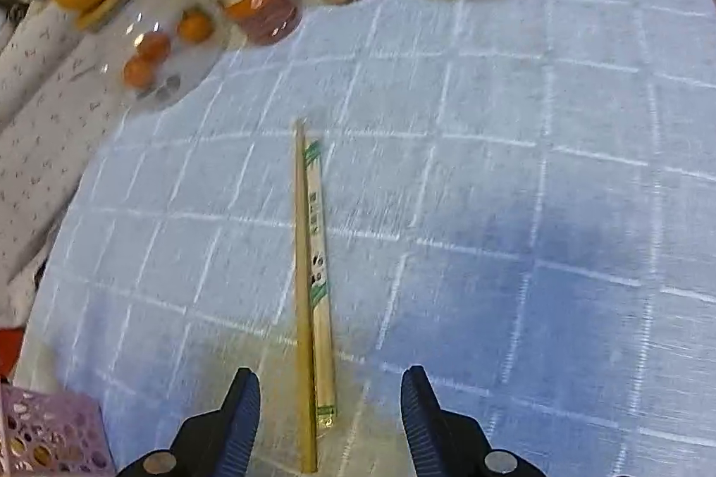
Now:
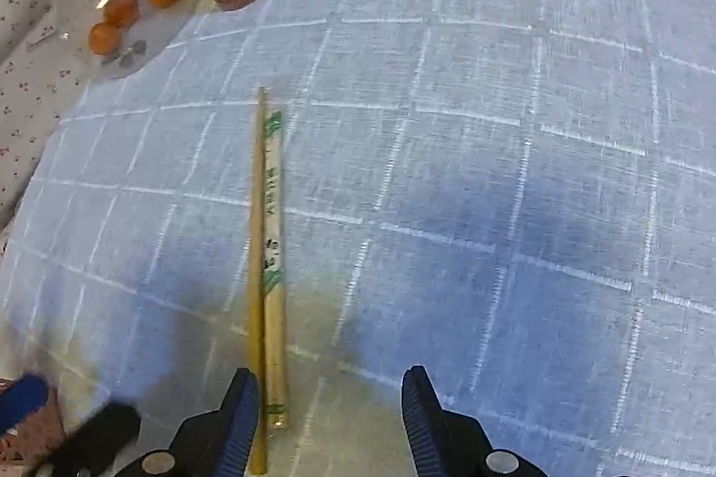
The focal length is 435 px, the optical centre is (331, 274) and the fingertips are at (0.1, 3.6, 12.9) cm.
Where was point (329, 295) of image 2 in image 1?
[372, 304]
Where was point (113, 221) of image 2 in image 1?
[159, 245]
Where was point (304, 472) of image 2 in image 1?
[352, 469]
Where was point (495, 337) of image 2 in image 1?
[522, 334]
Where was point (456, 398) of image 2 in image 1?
[491, 391]
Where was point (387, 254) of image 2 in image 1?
[423, 266]
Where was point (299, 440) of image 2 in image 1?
[348, 439]
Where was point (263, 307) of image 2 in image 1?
[311, 318]
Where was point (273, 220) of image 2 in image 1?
[317, 240]
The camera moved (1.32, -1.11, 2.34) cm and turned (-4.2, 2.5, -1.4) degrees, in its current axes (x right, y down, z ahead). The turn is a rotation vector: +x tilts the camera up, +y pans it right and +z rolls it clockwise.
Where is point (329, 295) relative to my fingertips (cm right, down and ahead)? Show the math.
In image 1: (372, 304)
Lens distortion: small
Corrected for the turn = (372, 304) rotated by (4.2, -2.5, 1.4) degrees = (352, 273)
Shift in x = 352 - 329 = 23 px
Pixels from centre = 352 - 331 = 21 px
Depth = (focal length * move right - pixels from centre * move ahead) / shift = (435 * 1.32 - 21 * 2.34) / 23 = (574.2 - 49.14) / 23 = 525.06 / 23 = 22.8 cm
Right of the camera = (x - centre x) * depth / focal length = (329 - 331) * 22.8 / 435 = -0.1 cm
Down from the camera = (y - centre y) * depth / focal length = (295 - 274) * 22.8 / 435 = 1.1 cm
Offset = (right, down, depth) - fingertips = (-0.1, 1.1, 22.8) - (0.1, 3.6, 12.9) = (-0.2, -2.5, 9.9) cm
Between the fingers? no
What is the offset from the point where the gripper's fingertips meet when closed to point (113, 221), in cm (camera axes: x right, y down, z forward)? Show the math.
In image 1: (159, 245)
Lens distortion: too large to triangulate
Depth: about 30.2 cm
Right of the camera: about -16.7 cm
Down from the camera: about -4.1 cm
Offset = (right, down, depth) - fingertips = (-16.7, -4.1, 30.2) - (0.1, 3.6, 12.9) = (-16.8, -7.7, 17.3) cm
Between the fingers? no
